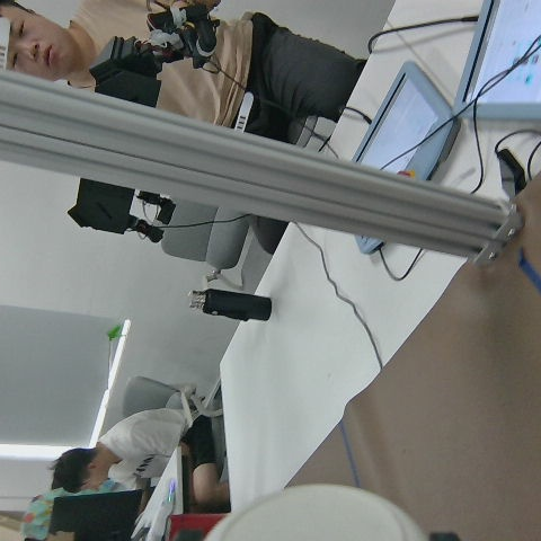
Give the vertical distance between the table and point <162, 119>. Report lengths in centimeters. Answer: 37.8
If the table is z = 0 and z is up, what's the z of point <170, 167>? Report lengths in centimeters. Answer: 36.4
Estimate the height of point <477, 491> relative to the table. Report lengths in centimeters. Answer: 0.0
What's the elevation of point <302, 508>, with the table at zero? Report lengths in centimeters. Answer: 33.5
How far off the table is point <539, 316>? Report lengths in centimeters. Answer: 0.0
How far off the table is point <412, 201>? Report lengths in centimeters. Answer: 13.8
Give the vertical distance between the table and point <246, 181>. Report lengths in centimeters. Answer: 29.8
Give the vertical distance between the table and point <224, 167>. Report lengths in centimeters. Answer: 32.1
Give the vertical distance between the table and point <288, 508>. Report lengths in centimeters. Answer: 33.9
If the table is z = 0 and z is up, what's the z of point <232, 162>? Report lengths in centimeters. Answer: 31.5
